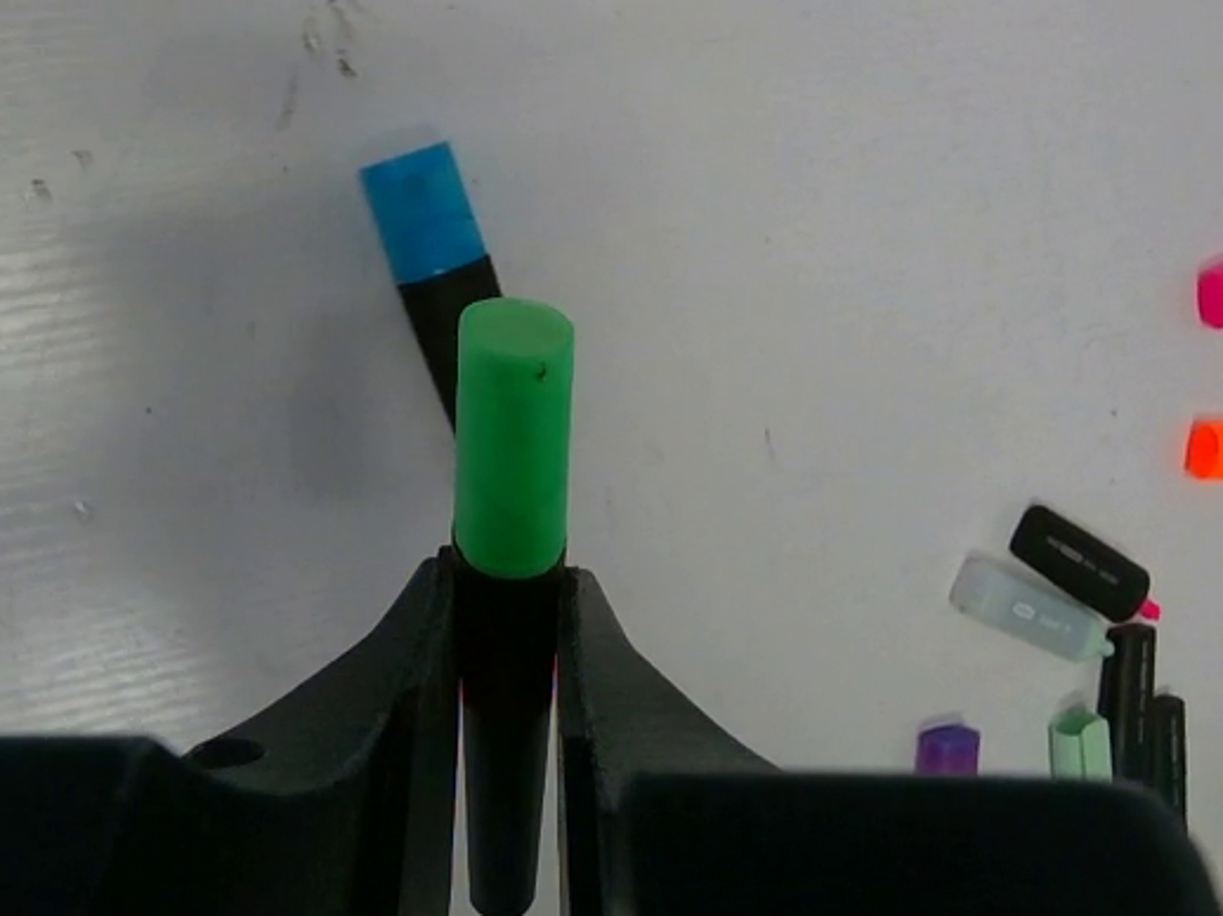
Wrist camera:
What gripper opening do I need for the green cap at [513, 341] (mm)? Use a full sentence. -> The true width of the green cap at [513, 341] is 15 millimeters.
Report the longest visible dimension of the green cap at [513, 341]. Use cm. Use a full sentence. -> The estimated length of the green cap at [513, 341] is 3.8 centimeters.
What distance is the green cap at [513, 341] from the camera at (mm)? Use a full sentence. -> The green cap at [513, 341] has a depth from the camera of 119 millimeters.
